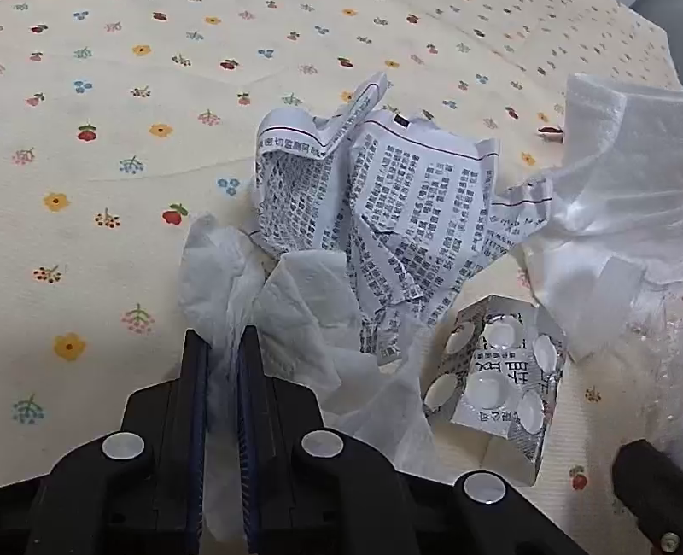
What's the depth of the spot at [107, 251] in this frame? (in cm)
Approx. 13.7 cm.
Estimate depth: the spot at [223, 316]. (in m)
Approx. 0.126 m.
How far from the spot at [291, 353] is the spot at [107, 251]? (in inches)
Approx. 2.4 in.
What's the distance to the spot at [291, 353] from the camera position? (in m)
Approx. 0.122 m.
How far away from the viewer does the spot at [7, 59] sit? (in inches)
Approx. 6.6 in.
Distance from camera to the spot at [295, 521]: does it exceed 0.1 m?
No.
